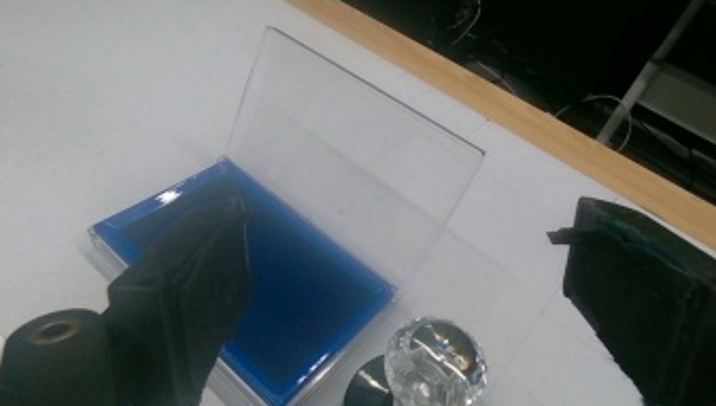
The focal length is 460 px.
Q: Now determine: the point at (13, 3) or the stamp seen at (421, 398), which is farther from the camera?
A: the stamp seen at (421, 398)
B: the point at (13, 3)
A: B
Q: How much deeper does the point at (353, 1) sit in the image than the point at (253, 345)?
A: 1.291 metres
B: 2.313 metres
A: A
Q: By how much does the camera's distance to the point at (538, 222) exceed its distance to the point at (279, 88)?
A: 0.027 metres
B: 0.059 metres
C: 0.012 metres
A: B
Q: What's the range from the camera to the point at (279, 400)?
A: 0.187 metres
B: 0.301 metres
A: A
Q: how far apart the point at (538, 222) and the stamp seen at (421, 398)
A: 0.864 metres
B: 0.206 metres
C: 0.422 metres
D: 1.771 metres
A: B
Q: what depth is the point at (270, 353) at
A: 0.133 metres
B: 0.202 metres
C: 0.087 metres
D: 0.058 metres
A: B
